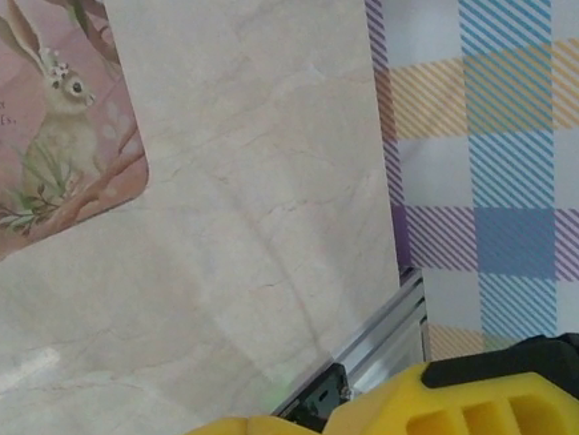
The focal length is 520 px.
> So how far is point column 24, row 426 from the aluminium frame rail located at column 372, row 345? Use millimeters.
That's roughly 421mm.
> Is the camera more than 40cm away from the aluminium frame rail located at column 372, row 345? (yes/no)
Yes.
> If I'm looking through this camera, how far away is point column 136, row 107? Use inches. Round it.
14in, roughly.
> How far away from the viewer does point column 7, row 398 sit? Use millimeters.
I'd estimate 290mm.
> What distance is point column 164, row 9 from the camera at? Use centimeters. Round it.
37cm, roughly.
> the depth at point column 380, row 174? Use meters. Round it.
The depth is 0.62m.
